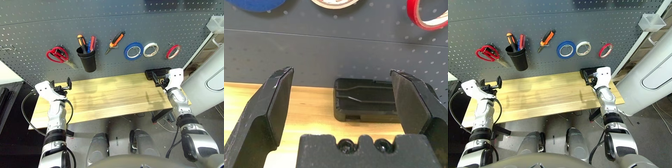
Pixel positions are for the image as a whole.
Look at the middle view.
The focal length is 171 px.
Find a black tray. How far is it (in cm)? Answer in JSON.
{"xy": [365, 99], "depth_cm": 31.1}
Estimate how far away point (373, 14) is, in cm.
25.6
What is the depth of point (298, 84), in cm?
35.1
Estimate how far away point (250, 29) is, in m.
0.268
